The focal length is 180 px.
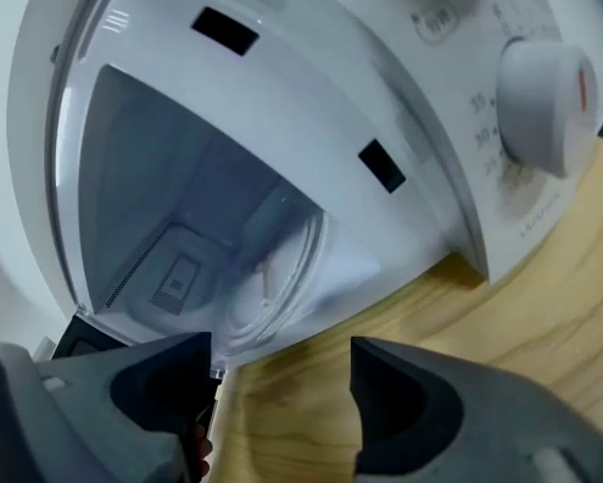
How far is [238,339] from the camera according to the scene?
202 mm

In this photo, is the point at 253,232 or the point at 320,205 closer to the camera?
the point at 320,205

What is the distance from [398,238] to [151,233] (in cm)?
35.8

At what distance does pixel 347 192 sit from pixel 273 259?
0.175 metres

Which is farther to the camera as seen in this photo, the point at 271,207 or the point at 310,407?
the point at 271,207

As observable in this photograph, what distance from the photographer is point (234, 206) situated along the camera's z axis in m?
0.357

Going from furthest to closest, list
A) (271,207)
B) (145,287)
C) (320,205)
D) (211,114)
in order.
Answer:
1. (271,207)
2. (145,287)
3. (320,205)
4. (211,114)

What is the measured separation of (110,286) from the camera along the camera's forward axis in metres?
0.175

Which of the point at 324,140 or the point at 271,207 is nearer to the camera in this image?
the point at 324,140

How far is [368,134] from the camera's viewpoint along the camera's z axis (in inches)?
2.56

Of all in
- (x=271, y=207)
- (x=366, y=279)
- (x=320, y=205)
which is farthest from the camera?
(x=271, y=207)

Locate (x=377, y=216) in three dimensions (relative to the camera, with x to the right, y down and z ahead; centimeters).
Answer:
(3.7, -1.2, 8.8)

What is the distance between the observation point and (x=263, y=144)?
0.215 feet

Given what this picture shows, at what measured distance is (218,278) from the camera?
1.150ft

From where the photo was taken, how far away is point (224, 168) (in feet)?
0.990

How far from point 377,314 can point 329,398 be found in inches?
3.31

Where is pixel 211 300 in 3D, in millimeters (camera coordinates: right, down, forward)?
(-166, 110, 307)

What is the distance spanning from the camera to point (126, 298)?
19.2 centimetres

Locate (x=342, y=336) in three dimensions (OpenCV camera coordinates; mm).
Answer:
(39, 85, 156)

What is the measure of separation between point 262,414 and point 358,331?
0.152 meters

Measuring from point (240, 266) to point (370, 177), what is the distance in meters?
0.299

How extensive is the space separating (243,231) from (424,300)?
14.00 inches

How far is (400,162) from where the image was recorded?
0.234 feet
